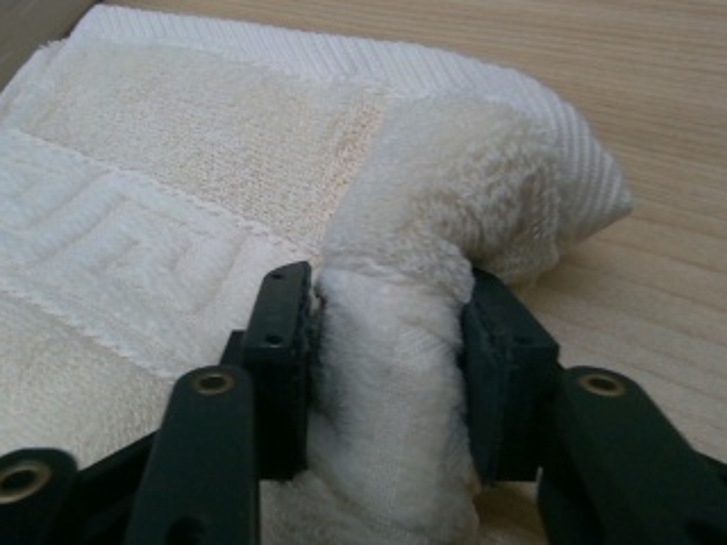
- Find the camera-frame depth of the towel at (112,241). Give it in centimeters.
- 10 centimeters
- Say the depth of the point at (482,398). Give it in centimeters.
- 8 centimeters
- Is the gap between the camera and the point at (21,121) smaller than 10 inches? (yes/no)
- yes
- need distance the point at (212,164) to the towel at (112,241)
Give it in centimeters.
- 3 centimeters
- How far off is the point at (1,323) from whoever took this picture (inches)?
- 3 inches
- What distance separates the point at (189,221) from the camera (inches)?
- 4 inches
